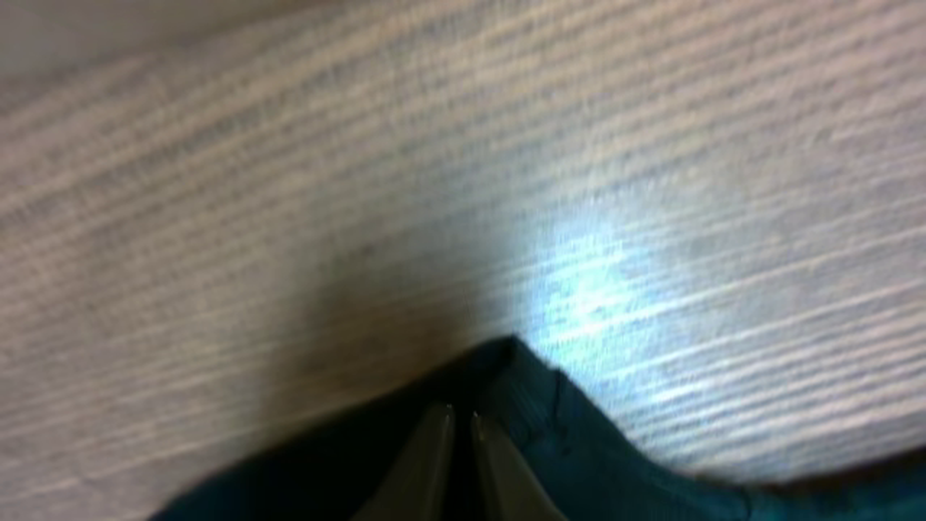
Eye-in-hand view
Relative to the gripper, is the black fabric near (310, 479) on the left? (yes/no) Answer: Yes.
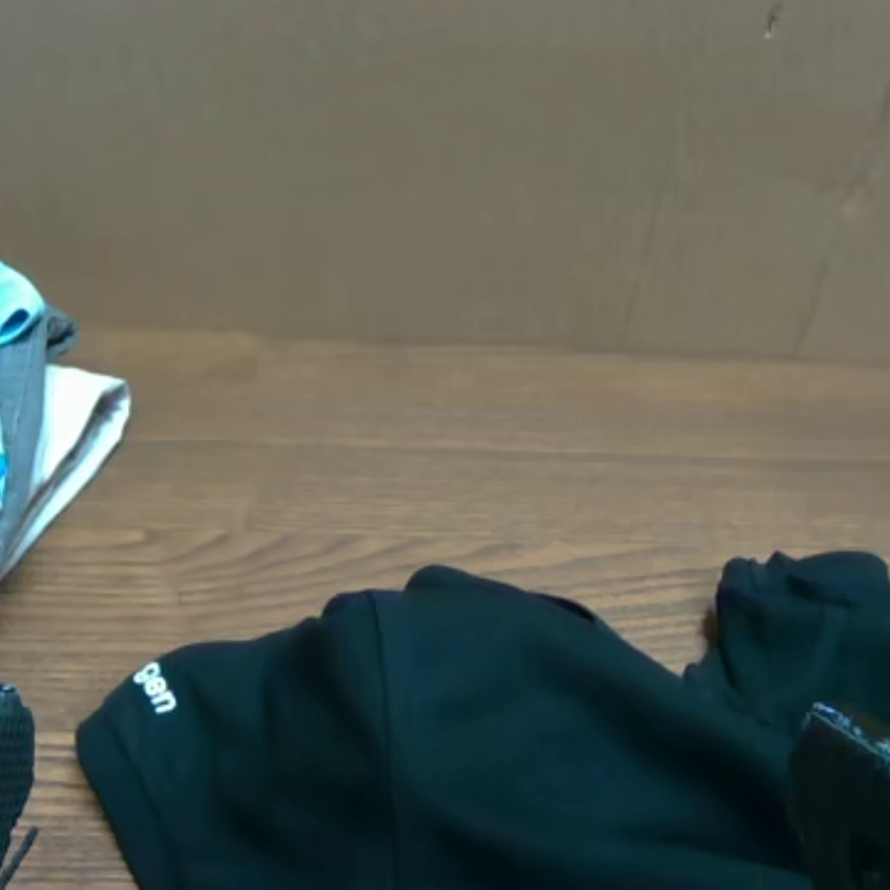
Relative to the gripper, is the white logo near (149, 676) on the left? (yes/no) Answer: Yes.
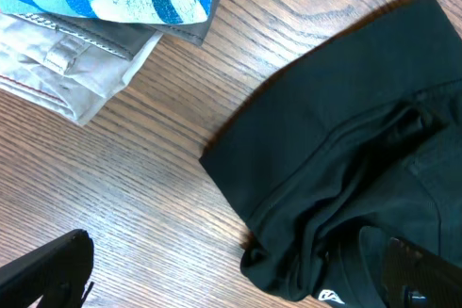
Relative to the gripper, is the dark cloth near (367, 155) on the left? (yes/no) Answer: No.
